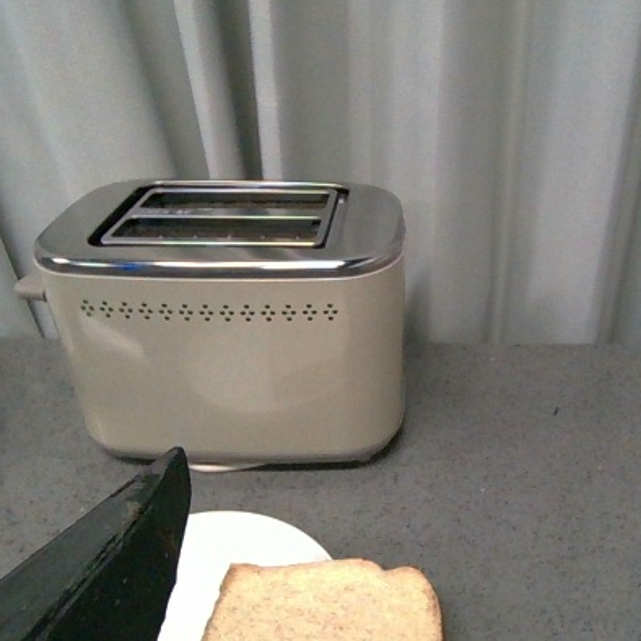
[request] Looking at the image, how far left or right of the fingertips is the toaster?
[reply] Left 113 mm.
[request] Report the distance the plate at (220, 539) lies ahead of the fingertips along the gripper's heading.
[reply] 225 mm.
[request] I'm trying to aim at the bread — tell me the sideways and up/down shift.
[reply] Left 35 mm; down 253 mm.
[request] How should I move, left or right, to get my gripper in line with the plate?
[reply] Left.
[request] Should the gripper go up or down in the onboard camera view so it's aimed squarely at the plate?
[reply] Down.
[request] How far forward until the jaws are level with the toaster?
[reply] 288 mm.
[request] How far is it, along the gripper's heading, from the fingertips to the bread?
[reply] 144 mm.
